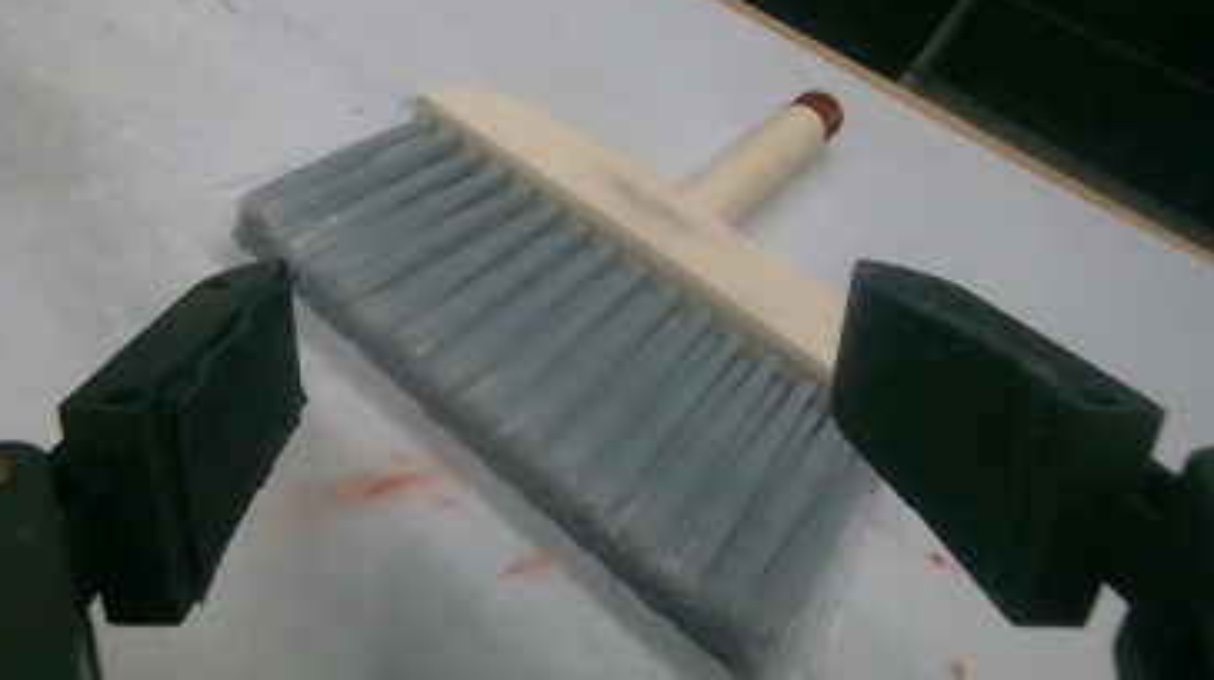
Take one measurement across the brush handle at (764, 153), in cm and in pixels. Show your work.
True size ~ 2.0 cm
Edges: (750, 135), (785, 180)
Size in the image = sqrt((785 - 750)**2 + (180 - 135)**2) = 57 px
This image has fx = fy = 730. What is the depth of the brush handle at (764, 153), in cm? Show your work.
Depth = focal length * true size / size in the image = 730 * 2.0 / 57 = 25.6 cm
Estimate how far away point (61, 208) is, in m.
0.171
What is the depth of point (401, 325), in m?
0.158
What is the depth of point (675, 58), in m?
0.351
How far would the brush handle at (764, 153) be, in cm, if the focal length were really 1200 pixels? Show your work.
Depth = focal length * true size / size in the image = 1200 * 2.0 / 57 = 42.1 cm
